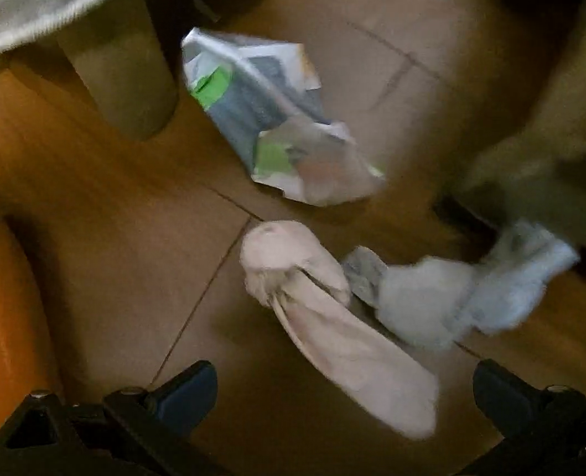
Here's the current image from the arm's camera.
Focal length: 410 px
Along the viewing direction, how far away is the surface at (337, 130)? Reply in plain English.

Approximately 16.8 cm.

Along the viewing direction, how far away is the surface at (5, 288)? Reply in plain English.

Approximately 18.6 cm.

Along the viewing direction, how far away is the surface at (208, 10)? Reply in plain English.

Approximately 24.6 cm.

